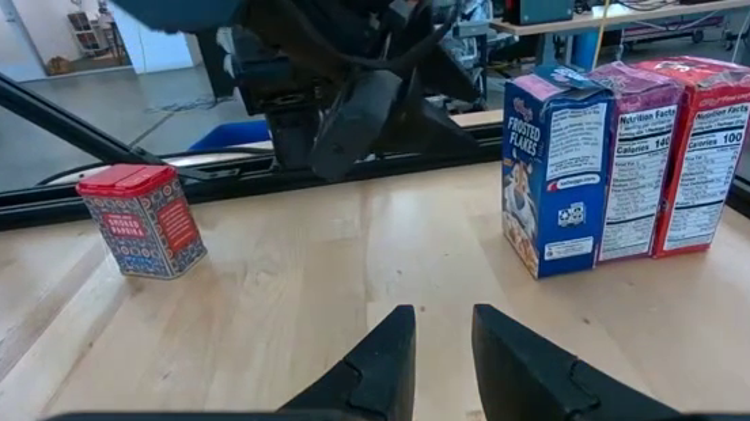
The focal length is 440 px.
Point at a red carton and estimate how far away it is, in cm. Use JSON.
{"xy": [724, 83], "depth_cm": 24.7}
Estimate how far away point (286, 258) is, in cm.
36.3
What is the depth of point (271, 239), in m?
0.39
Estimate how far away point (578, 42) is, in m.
3.70
